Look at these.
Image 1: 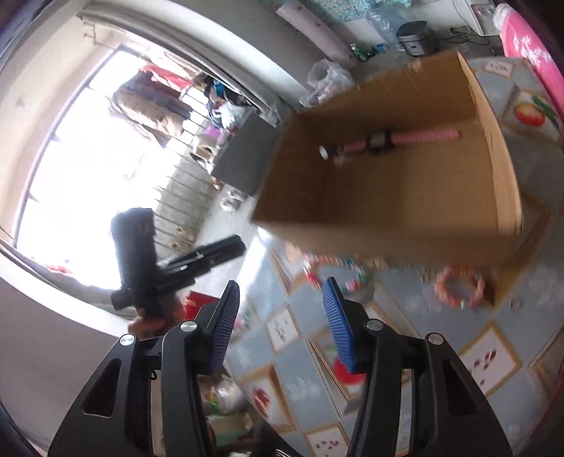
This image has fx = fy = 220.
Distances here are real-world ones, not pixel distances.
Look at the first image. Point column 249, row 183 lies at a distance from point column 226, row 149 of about 34.5 cm.
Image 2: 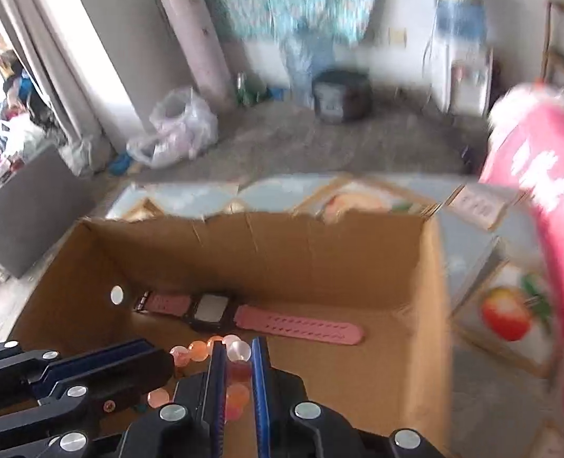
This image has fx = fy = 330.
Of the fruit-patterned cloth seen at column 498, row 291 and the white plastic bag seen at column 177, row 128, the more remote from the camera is the white plastic bag.
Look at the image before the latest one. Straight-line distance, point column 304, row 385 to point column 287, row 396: 4.9 cm.
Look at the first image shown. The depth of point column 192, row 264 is 23.1 cm.
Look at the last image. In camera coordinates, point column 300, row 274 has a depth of 27.0 cm.
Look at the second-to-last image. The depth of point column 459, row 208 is 21.7 cm.
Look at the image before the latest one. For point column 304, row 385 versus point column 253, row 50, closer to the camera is point column 304, row 385.
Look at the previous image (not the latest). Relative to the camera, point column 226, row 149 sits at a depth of 153.3 cm.
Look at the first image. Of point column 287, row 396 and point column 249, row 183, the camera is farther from point column 249, row 183.
